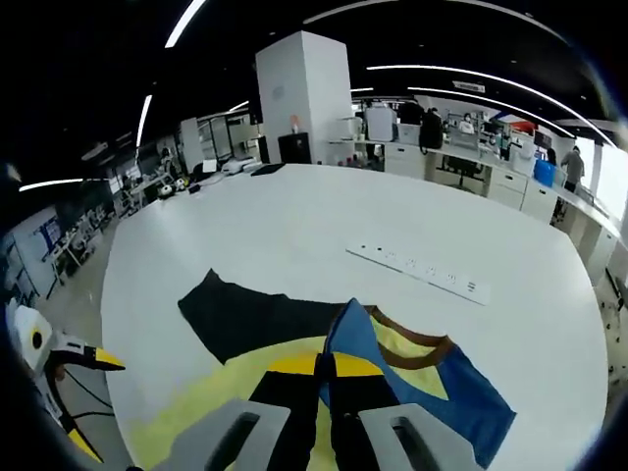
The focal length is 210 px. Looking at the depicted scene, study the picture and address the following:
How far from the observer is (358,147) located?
8.657 ft

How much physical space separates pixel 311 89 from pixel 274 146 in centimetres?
113.7

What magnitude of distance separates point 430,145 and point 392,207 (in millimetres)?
1761

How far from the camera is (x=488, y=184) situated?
1523 mm

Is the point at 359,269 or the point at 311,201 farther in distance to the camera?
the point at 311,201

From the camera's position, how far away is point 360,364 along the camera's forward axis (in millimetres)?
91

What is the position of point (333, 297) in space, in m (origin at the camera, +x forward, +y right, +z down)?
(0.326, 0.019, 0.070)

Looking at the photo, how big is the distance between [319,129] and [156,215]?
2423 millimetres

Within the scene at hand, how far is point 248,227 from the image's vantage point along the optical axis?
554 millimetres

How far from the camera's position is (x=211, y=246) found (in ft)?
1.622

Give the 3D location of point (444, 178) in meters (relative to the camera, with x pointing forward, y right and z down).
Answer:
(2.688, 1.917, -1.191)

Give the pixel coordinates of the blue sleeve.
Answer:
(348, 334)

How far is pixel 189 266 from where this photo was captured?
16.98 inches

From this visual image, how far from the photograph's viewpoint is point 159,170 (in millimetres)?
4067

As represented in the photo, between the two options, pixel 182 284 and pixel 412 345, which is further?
pixel 182 284

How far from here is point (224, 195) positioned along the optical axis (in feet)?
2.798

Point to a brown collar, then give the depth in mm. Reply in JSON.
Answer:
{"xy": [417, 339], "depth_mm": 241}

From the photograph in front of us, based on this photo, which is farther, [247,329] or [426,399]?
[247,329]

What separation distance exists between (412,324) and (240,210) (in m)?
0.624
